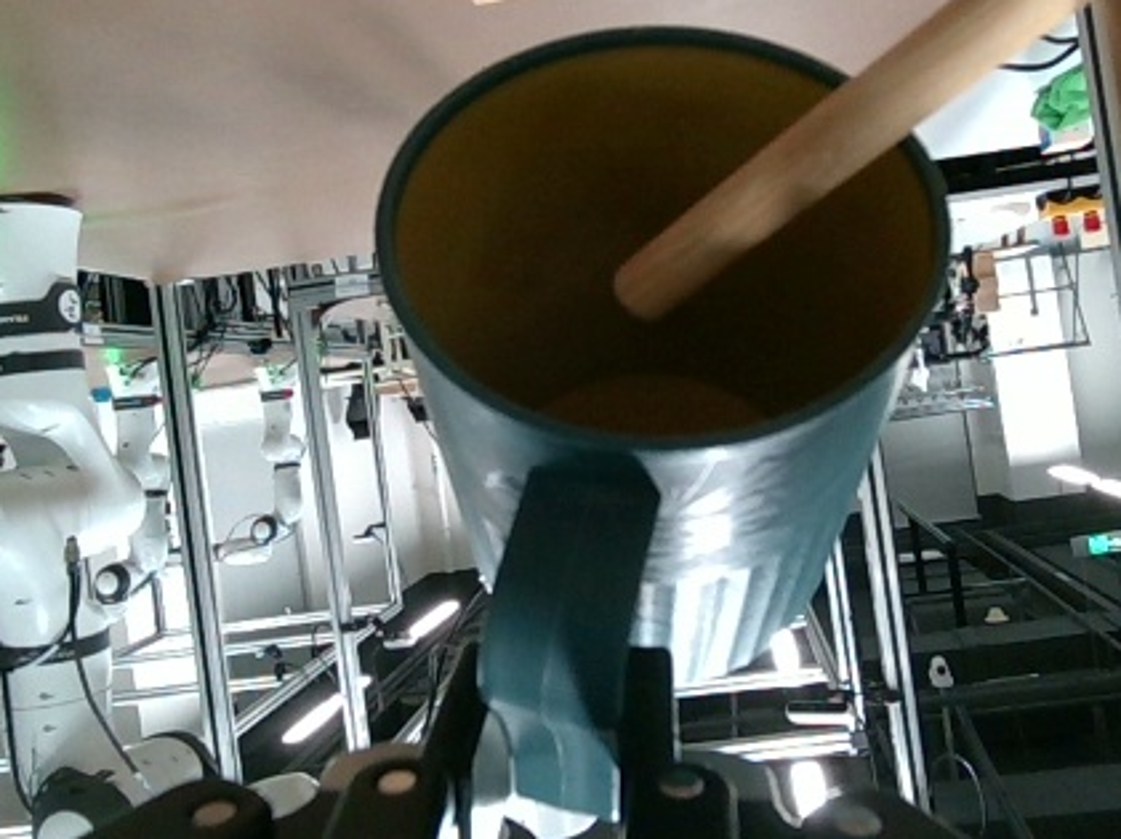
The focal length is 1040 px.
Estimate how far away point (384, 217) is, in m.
0.148
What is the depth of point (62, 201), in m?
1.117
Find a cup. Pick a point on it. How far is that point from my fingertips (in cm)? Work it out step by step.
Where the fingertips would meet: pixel (563, 739), depth: about 16.4 cm
Cup: pixel (688, 451), depth: about 12.7 cm
Ahead = object depth - fingertip depth = 12.7 - 16.4 = -3.7 cm
Right of the fingertips: about 1.8 cm
Down from the fingertips: about -5.0 cm
Total distance = sqrt(ahead^2 + right^2 + down^2) = sqrt((-3.7)^2 + 1.8^2 + (-5.0)^2) = 6.5 cm
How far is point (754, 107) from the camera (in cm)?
17.6
